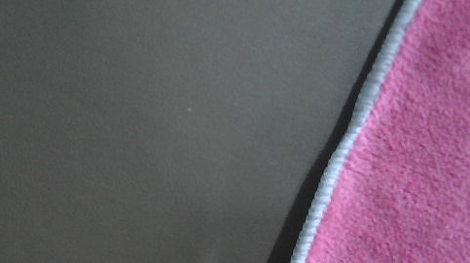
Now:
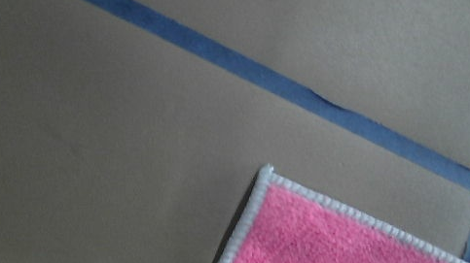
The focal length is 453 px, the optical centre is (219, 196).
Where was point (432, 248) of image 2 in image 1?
out of view
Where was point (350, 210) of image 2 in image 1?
out of view
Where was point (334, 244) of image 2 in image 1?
out of view
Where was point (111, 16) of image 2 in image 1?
out of view
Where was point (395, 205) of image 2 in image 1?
out of view
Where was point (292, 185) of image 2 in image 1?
out of view
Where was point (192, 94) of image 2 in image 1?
out of view
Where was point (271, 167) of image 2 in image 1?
out of view
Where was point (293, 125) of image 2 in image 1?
out of view
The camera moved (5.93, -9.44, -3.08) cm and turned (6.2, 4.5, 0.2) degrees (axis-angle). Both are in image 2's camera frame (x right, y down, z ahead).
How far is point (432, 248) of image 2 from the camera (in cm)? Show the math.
Match in image 1: out of view, so can't triangulate
Depth by eye ≈ 22.9 cm
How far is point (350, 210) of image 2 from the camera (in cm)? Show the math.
Match in image 1: out of view, so can't triangulate
Depth by eye ≈ 22.1 cm
